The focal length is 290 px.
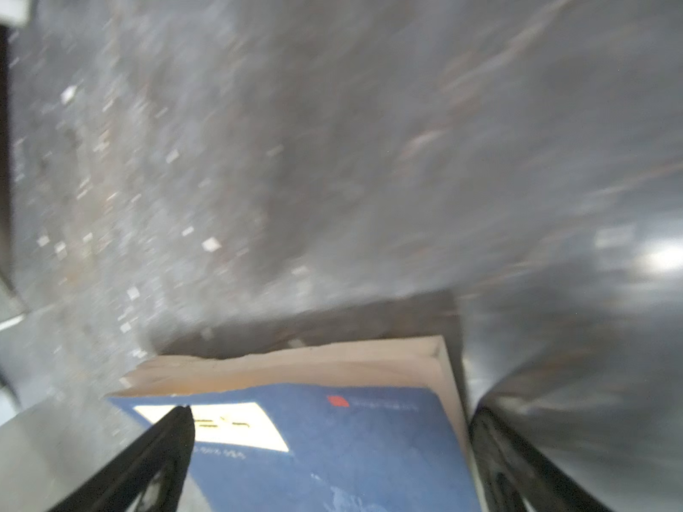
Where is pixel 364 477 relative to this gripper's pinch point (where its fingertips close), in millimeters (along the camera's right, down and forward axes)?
(13, 28, 14)

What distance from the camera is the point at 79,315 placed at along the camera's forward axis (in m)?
0.217

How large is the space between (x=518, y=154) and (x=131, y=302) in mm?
207

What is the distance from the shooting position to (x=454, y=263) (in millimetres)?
84

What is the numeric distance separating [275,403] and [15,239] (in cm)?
27.7

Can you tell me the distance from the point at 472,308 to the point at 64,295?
0.288 meters

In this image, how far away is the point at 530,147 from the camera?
68mm

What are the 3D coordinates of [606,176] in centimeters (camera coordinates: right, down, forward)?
(5.7, -1.6, 6.4)

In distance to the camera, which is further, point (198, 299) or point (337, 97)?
point (198, 299)

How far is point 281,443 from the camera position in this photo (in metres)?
0.119

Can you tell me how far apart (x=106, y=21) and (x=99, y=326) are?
7.37 inches

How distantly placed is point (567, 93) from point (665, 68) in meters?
0.014

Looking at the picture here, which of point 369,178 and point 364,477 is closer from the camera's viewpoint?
point 369,178

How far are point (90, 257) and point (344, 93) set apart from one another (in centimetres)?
19.4

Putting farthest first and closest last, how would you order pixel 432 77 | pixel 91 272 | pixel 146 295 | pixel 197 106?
pixel 91 272 → pixel 146 295 → pixel 197 106 → pixel 432 77

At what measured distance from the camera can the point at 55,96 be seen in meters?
0.141

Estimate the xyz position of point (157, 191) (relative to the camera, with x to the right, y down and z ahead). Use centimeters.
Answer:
(-8.5, -2.8, 13.0)

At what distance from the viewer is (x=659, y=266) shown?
0.065 meters

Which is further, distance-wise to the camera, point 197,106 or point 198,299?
point 198,299

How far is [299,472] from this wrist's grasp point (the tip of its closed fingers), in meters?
0.050

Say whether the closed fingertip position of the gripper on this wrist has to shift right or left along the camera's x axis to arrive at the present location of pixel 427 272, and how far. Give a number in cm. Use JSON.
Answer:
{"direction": "right", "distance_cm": 3.0}

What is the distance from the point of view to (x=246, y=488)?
15.3cm

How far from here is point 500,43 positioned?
0.065 m

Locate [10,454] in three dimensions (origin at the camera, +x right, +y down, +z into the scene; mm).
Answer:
(-647, 363, 534)

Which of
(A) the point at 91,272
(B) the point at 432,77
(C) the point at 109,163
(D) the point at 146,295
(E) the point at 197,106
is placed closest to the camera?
(B) the point at 432,77

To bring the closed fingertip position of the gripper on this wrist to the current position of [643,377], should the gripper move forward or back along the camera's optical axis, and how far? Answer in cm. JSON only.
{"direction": "back", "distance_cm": 2.1}

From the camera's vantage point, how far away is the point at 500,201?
0.074m
